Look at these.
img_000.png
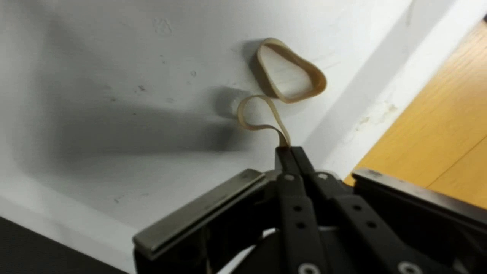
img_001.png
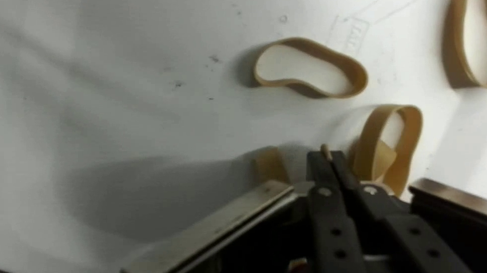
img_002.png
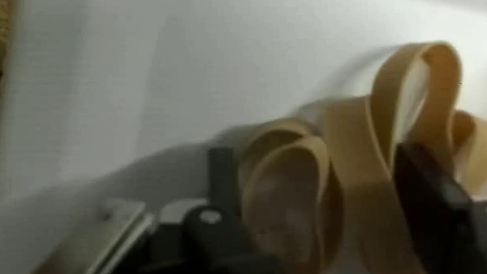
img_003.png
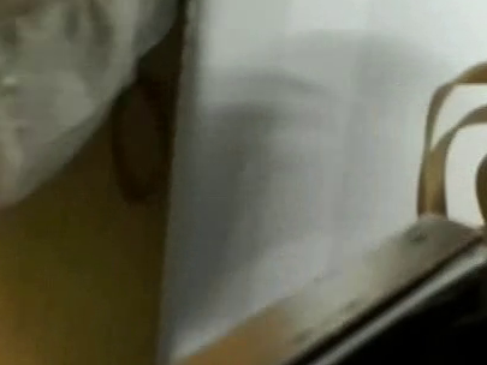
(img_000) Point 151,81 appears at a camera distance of 189mm.
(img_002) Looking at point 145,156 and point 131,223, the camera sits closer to point 131,223.
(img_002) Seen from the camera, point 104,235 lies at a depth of 115mm.
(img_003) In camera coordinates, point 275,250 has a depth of 247mm.
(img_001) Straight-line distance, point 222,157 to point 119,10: 86mm.
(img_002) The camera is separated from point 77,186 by 181mm.
